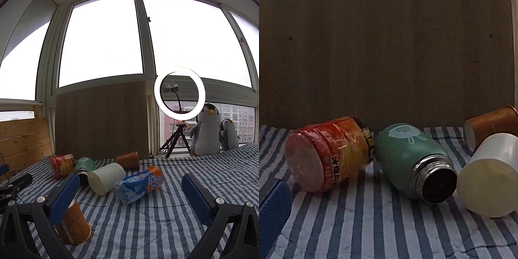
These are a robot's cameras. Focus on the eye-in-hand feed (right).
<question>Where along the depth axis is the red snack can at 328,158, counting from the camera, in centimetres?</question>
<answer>~32.3 centimetres</answer>
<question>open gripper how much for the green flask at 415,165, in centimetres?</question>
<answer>~7.5 centimetres</answer>
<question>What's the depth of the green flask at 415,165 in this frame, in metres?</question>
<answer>~0.313 metres</answer>
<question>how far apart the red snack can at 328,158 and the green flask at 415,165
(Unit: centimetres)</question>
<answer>~10.2 centimetres</answer>
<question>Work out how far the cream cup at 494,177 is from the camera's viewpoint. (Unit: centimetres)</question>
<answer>~28.8 centimetres</answer>
